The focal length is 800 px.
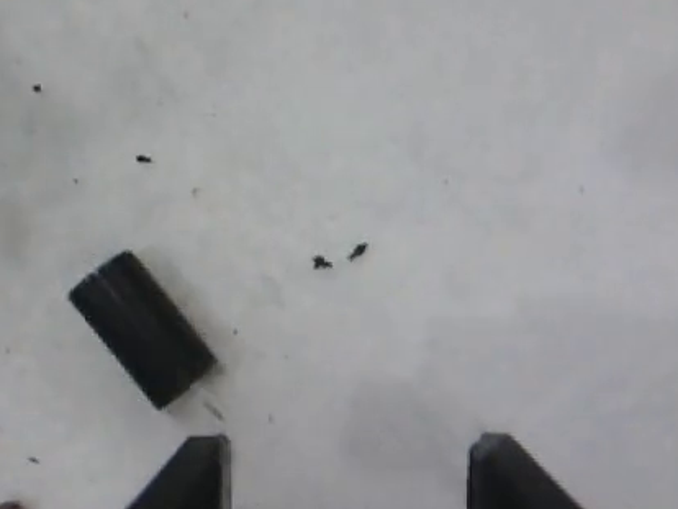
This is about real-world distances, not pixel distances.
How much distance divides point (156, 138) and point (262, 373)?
0.066 meters

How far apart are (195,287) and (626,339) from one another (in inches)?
4.38

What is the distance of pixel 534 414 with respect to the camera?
20.9 centimetres

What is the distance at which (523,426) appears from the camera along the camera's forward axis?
8.25 inches

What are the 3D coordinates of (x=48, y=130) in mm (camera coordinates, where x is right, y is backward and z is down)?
(-72, -200, -31)

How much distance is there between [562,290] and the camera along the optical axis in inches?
8.08

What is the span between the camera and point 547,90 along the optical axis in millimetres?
199

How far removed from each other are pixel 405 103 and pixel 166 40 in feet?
0.200

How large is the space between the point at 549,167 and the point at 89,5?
0.394ft

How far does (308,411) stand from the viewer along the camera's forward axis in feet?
0.686

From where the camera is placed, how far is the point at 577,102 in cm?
19.9

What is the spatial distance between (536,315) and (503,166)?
0.039 metres

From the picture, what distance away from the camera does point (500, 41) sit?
19.7 centimetres

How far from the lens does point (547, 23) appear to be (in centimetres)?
19.7

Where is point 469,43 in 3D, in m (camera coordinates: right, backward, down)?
(0.032, -0.197, -0.052)

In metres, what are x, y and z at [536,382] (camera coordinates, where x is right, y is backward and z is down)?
(0.051, -0.208, 0.033)

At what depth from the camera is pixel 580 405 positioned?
20.9 cm
